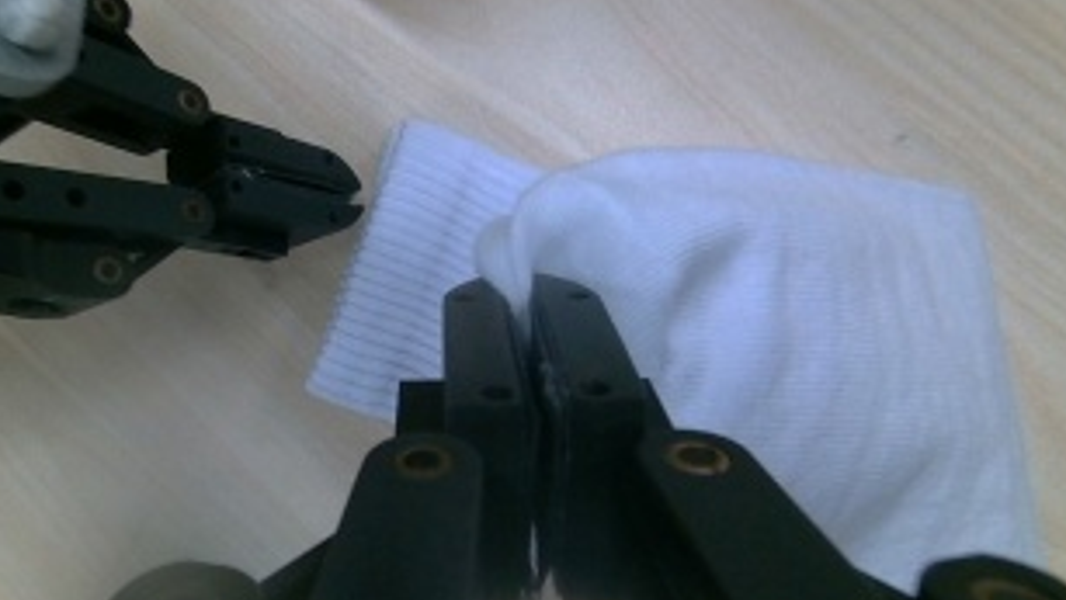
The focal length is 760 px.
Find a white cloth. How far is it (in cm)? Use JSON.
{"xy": [789, 279], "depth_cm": 15.5}
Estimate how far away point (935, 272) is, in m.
0.166
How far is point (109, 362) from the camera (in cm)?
21.7
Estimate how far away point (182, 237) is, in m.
0.146
